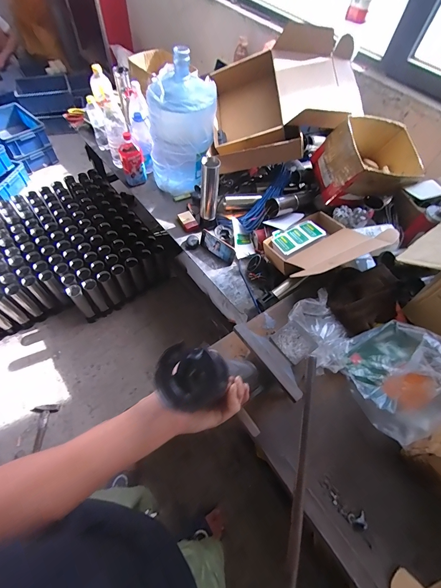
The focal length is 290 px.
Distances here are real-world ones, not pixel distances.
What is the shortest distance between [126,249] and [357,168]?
3.789 feet

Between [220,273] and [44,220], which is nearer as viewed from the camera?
[220,273]

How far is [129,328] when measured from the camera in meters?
1.67

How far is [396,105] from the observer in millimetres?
1329

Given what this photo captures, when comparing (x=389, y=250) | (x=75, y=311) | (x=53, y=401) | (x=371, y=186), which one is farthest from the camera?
(x=75, y=311)

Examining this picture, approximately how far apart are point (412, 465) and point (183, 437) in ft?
2.93

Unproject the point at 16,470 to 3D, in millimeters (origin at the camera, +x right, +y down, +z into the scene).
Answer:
(-226, 197, 319)

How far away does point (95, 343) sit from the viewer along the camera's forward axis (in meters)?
1.61

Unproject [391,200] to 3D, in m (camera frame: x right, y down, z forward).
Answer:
(0.661, -0.361, 1.110)

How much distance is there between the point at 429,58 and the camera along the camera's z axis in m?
1.23

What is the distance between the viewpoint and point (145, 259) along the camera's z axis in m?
1.53

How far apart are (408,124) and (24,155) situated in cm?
242.9

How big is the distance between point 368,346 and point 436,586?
1.612ft

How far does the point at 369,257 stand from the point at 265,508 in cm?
109.3

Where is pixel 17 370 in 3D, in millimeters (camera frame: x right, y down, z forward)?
(-1051, 394, 1485)

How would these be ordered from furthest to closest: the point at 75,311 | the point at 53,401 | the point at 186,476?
the point at 75,311 > the point at 53,401 > the point at 186,476

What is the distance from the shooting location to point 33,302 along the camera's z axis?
1.55 metres

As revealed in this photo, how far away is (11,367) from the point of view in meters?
1.49

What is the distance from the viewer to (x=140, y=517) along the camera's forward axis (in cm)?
51.2

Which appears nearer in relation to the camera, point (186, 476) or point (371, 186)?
point (371, 186)

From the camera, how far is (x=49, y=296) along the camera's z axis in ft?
5.09

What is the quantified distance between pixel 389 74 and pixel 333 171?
0.71 m

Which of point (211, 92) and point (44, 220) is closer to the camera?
point (211, 92)
